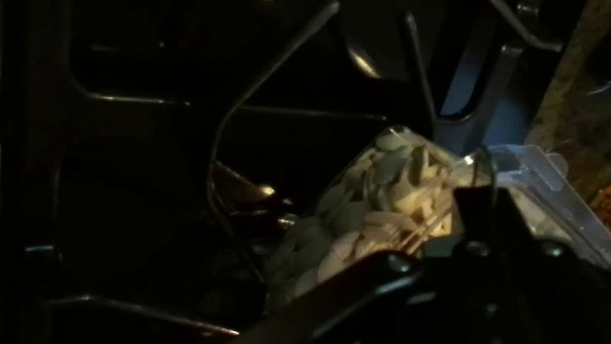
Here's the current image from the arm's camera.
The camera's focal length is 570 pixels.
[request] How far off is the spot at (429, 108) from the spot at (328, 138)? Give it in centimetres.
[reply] 5.1
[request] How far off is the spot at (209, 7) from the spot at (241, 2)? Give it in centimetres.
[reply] 1.5
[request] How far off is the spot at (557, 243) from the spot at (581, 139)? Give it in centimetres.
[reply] 31.2
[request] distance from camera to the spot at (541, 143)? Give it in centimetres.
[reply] 38.1
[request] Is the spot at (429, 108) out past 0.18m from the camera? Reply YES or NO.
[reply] YES.
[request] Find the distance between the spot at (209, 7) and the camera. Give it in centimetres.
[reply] 26.6
